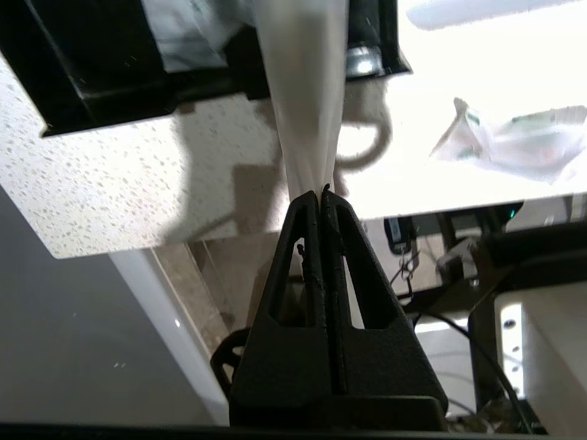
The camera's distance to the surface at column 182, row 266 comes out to 712 millimetres.
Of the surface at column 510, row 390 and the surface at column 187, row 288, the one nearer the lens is the surface at column 510, row 390.
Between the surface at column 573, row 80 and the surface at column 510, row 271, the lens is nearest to the surface at column 573, row 80.
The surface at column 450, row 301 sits 401 millimetres from the camera.
